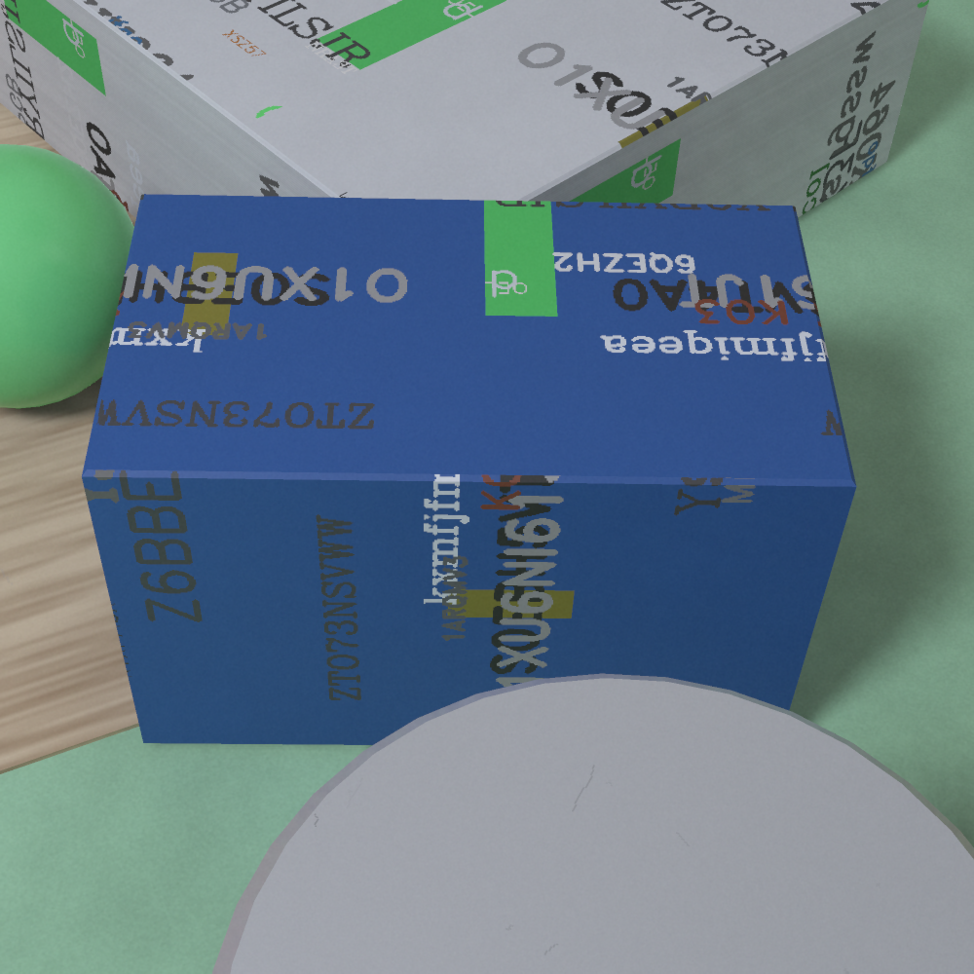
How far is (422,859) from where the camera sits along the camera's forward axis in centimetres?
15.7

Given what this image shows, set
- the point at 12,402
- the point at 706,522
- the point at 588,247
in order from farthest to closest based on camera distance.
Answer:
the point at 12,402, the point at 588,247, the point at 706,522

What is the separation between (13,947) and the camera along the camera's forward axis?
280mm

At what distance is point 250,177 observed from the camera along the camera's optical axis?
1.150ft

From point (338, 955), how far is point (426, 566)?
121 mm

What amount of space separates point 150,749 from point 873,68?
23.9 centimetres

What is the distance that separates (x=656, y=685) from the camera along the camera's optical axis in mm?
172

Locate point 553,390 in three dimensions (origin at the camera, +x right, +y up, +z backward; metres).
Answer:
(0.011, 0.016, -0.265)

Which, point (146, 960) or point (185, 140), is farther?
point (185, 140)

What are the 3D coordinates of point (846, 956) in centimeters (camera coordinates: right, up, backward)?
(3.4, -4.4, -15.2)

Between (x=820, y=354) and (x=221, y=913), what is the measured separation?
14.3 cm

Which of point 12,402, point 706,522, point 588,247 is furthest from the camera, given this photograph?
point 12,402

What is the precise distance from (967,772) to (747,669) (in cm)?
5.4

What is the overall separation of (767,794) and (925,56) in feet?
1.186

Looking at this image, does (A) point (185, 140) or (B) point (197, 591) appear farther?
(A) point (185, 140)

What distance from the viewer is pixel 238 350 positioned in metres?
0.269

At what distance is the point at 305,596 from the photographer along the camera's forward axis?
27.3 cm

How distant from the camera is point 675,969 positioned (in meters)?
0.150

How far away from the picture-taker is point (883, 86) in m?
0.408

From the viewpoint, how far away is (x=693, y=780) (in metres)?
0.164

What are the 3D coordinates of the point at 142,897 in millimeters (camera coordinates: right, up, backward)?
(-61, -73, -287)

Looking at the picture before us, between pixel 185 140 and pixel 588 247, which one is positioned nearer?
pixel 588 247

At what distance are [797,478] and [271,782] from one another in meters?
0.117
